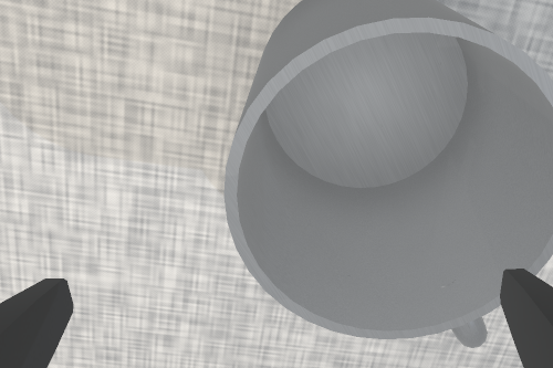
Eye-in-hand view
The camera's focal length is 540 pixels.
Prompt: Figure out whether the mug near (397, 165) lies left or right of the hand.
Response: The answer is right.

Prompt: Which way must you shift to be aligned with the spot at (149, 53): left or right?
Response: I'd say left.

Prompt: Seen from my wrist camera, is the spot at (149, 53) above or below my line, and how far? No need to be exact.
Response: Estimate: 37mm up.

Prompt: In image terms, is the spot at (342, 114) left of the end effector? Return a boolean.
Response: false

